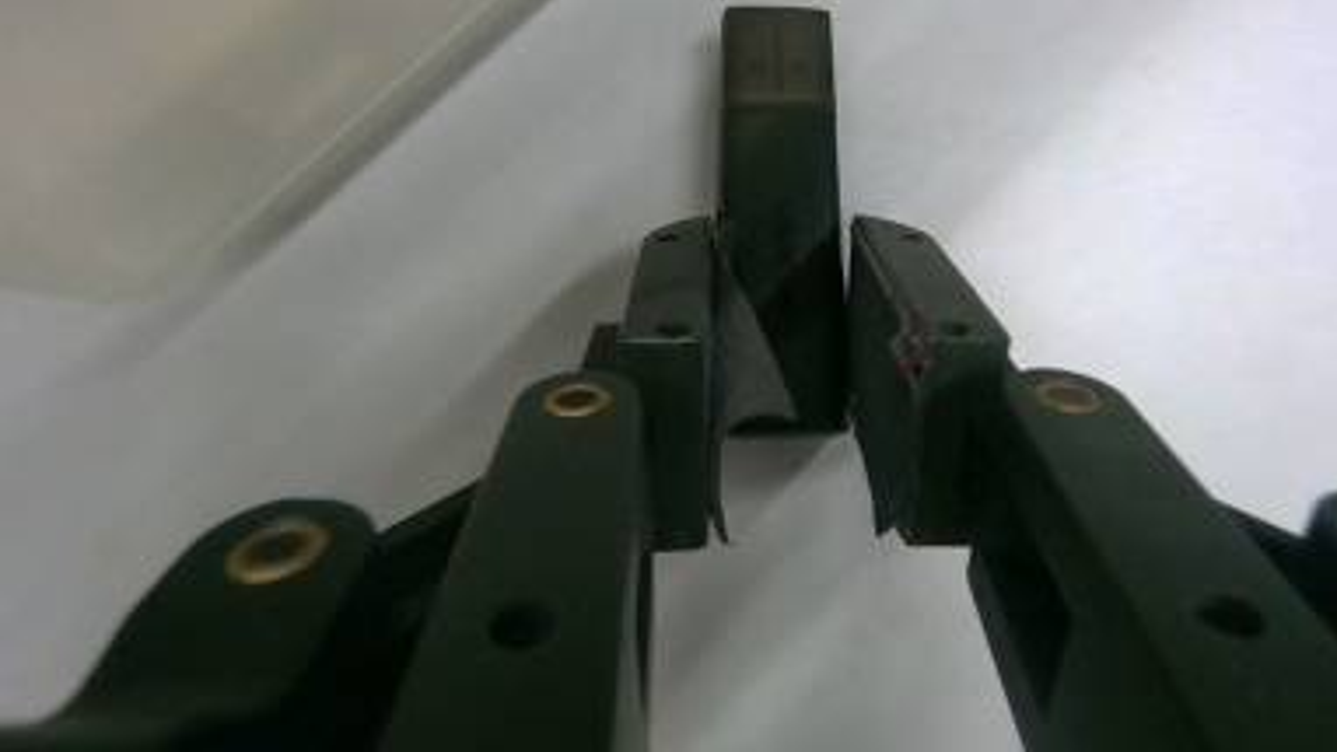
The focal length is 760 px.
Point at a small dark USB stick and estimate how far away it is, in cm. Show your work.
Position in the image: (782, 183)
Edges: (726, 221), (838, 216)
Span in pixels = sqrt((838 - 726)^2 + (221 - 216)^2) = 112 px
Physical span ≈ 1.5 cm
Depth = focal length * physical span / span in pixels = 760 * 1.5 / 112 = 10.2 cm
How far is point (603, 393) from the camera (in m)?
0.077
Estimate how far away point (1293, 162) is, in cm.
12.0
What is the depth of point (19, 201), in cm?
10.8
